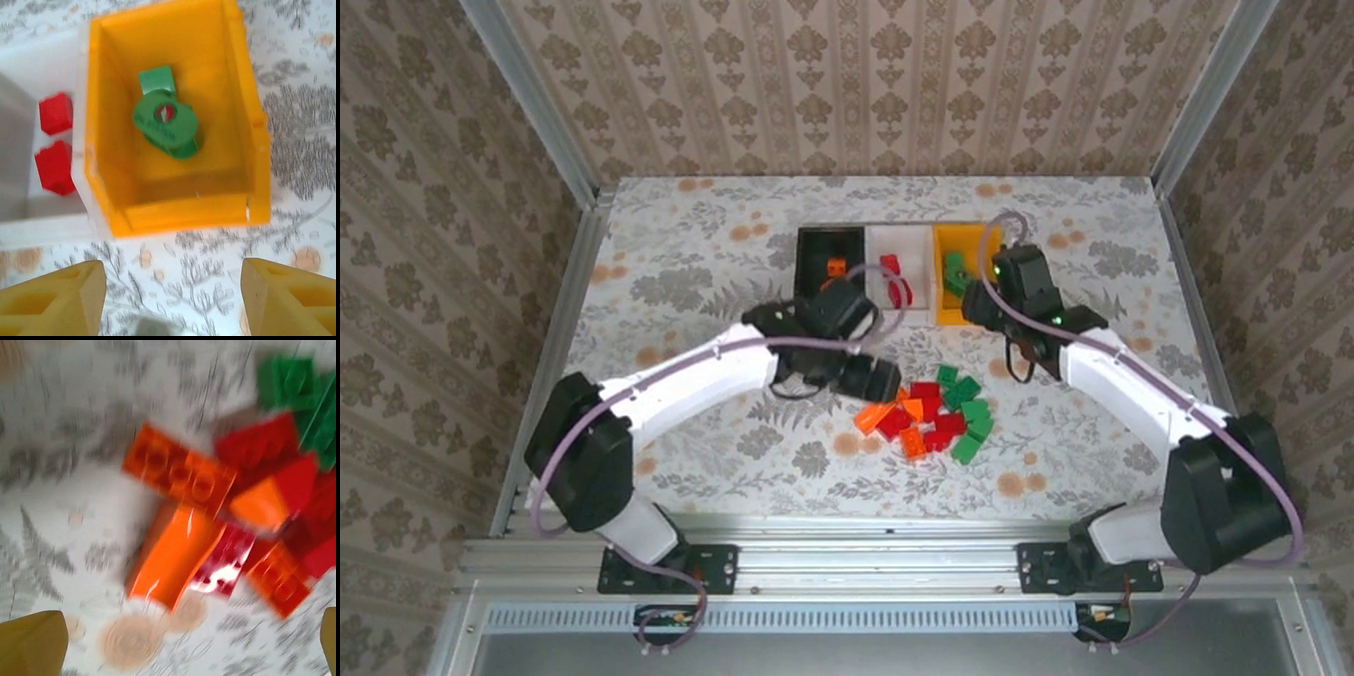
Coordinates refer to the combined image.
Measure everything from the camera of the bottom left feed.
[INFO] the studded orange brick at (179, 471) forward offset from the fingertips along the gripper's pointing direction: 4.0 inches
